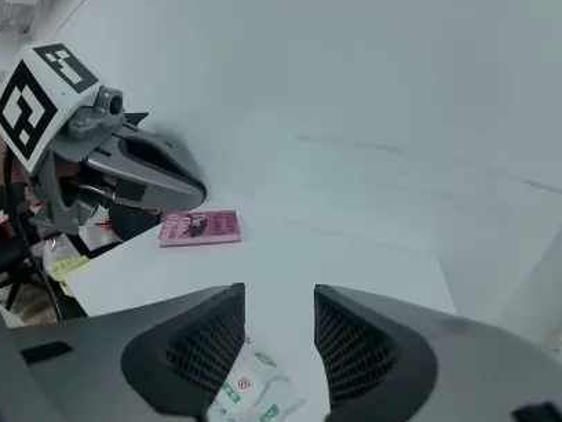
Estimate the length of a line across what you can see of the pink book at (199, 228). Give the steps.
Real size ≈ 26.0 cm
Opposite edges: (160, 231), (239, 226)
Apparent size = √((239 - 160)² + (231 - 226)²) = 79 px
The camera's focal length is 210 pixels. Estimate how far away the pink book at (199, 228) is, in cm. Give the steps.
Distance = focal length × real size / apparent size = 210 × 26.0 / 79 = 69.1 cm
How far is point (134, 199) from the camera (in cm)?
16.1
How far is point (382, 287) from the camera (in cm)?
48.6
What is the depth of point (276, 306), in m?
0.431
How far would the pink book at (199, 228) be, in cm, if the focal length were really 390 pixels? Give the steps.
Distance = focal length × real size / apparent size = 390 × 26.0 / 79 = 128.4 cm
